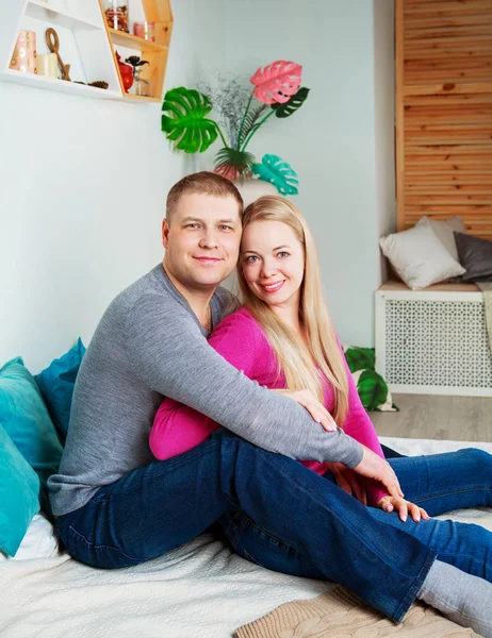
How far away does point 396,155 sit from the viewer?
4945 millimetres

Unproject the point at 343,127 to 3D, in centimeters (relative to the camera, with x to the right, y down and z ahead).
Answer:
(50, -98, 439)

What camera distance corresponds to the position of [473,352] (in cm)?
440

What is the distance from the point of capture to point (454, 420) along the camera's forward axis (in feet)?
13.1

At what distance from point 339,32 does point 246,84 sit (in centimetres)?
53

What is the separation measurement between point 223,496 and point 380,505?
392 millimetres

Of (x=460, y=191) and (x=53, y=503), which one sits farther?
(x=460, y=191)

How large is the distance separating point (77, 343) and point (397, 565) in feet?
4.75

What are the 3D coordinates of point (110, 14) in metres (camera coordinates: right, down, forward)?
(-0.47, -1.05, 2.97)

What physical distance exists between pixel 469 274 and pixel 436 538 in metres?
3.00

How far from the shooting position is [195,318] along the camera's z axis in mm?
1989

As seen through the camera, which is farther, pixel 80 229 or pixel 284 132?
pixel 284 132

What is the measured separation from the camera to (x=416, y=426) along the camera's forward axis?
154 inches

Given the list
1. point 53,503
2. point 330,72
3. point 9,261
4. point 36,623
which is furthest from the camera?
point 330,72

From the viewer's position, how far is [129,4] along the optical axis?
3197mm

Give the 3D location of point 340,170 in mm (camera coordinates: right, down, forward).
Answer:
(486, -766, 4438)

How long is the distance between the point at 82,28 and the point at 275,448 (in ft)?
5.48

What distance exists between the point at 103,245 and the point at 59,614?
1.66 metres

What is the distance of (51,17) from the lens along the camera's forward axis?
2594 mm

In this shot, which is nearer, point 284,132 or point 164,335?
point 164,335

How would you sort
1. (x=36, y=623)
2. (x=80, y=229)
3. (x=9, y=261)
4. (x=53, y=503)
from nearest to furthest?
(x=36, y=623) → (x=53, y=503) → (x=9, y=261) → (x=80, y=229)

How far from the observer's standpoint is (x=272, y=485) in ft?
5.65

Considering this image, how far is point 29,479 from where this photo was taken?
196 centimetres
